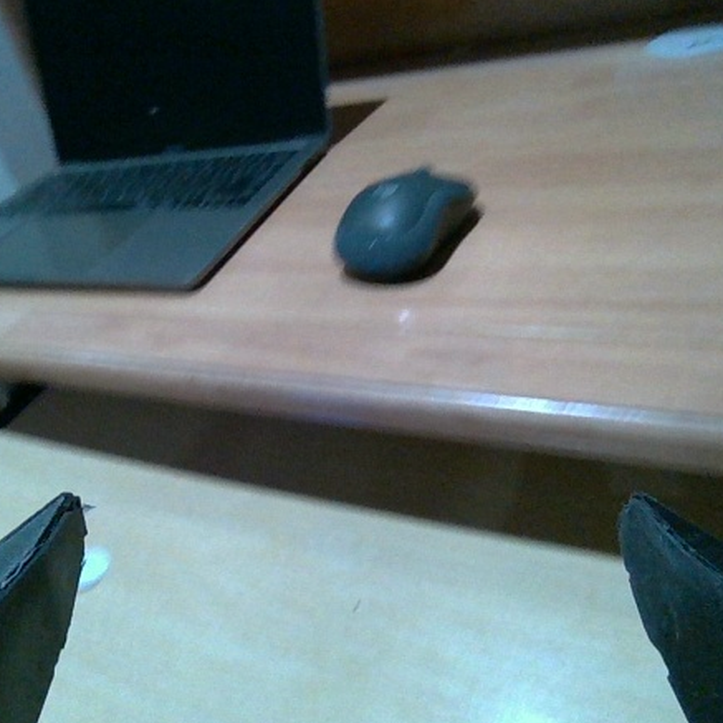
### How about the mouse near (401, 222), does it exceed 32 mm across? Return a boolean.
true

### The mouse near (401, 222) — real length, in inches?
2.6 in

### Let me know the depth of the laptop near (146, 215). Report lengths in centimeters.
44.5 cm

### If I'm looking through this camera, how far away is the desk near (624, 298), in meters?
0.265 m

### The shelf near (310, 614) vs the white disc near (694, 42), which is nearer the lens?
the shelf

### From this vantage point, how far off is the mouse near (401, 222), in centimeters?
30.4 cm

